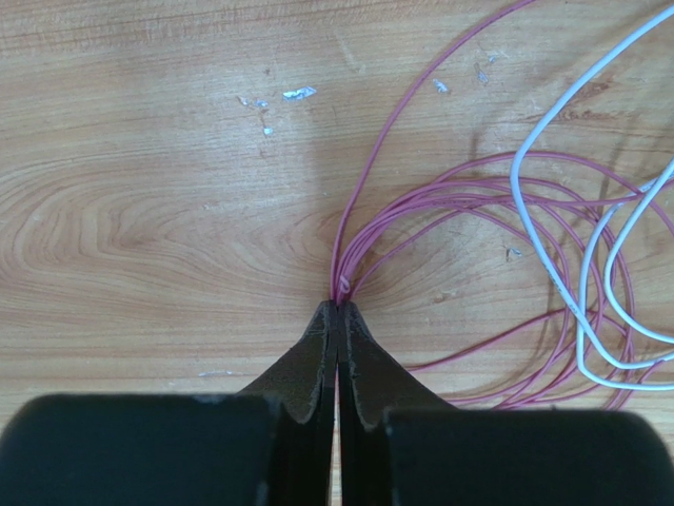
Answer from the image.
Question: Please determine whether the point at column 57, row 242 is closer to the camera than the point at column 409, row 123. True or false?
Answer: false

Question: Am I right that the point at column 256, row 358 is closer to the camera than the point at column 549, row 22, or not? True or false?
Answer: false

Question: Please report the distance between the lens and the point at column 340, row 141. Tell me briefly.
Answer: 129 mm, roughly.

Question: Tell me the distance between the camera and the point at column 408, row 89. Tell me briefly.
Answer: About 122 mm.

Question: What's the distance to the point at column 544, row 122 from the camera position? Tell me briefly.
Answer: Roughly 123 mm from the viewpoint.

